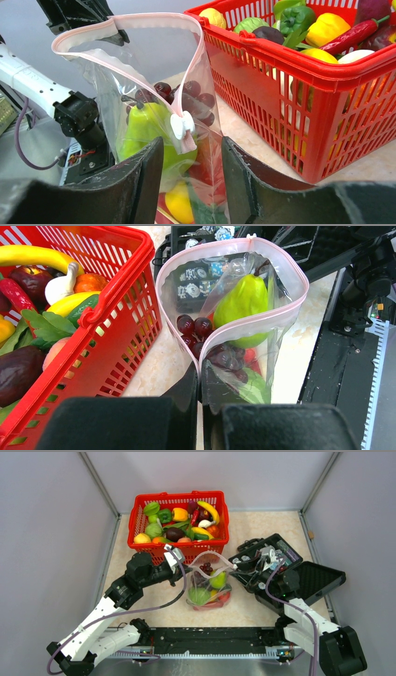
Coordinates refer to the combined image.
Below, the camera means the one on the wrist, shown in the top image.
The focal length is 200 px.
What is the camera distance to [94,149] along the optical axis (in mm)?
527

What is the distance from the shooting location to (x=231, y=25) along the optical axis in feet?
1.822

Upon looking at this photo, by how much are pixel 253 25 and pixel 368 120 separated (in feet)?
1.038

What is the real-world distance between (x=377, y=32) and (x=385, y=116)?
0.509 ft

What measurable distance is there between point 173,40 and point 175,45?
1.8cm

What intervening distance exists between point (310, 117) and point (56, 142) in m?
0.685

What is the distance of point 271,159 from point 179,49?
57.3 centimetres

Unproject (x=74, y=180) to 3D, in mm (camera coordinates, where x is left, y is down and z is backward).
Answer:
(285, 158, -465)

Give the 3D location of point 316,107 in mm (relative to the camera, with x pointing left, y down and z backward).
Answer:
(-130, -5, -221)

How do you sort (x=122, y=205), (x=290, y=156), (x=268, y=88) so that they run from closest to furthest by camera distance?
(x=122, y=205)
(x=268, y=88)
(x=290, y=156)

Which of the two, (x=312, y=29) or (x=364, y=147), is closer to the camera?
(x=364, y=147)

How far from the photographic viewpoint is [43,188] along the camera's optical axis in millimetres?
38

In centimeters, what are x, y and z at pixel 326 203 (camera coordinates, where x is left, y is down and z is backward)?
(-2.5, 1.8, -3.9)

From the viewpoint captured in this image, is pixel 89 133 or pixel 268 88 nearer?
pixel 268 88

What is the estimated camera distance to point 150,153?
0.365 ft

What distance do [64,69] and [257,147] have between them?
70.3cm

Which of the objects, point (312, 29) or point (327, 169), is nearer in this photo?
point (327, 169)

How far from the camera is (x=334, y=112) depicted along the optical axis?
0.213 meters

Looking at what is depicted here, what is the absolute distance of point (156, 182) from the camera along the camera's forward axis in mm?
128

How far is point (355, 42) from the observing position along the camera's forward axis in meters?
0.349

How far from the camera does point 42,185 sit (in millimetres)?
38

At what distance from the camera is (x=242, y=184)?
9.4cm

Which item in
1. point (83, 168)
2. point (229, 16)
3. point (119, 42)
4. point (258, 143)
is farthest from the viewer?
point (229, 16)
